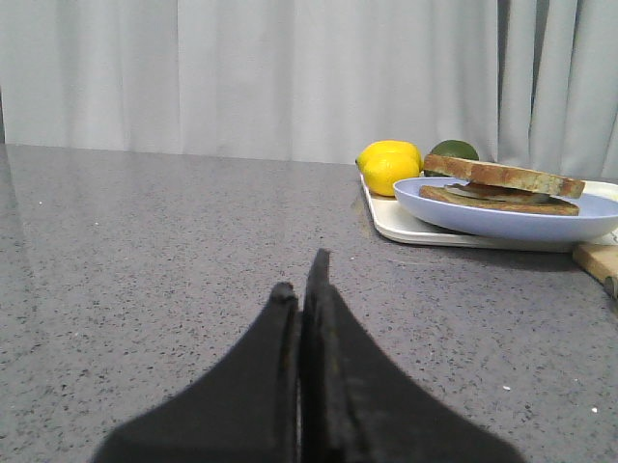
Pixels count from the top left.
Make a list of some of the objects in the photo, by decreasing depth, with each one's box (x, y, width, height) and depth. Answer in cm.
- white curtain: [0, 0, 618, 177]; 75.1 cm
- white tray: [360, 175, 258, 78]; 52.0 cm
- sandwich: [419, 153, 166, 63]; 48.7 cm
- blue plate: [394, 177, 224, 65]; 48.5 cm
- wooden cutting board: [573, 243, 45, 41]; 39.8 cm

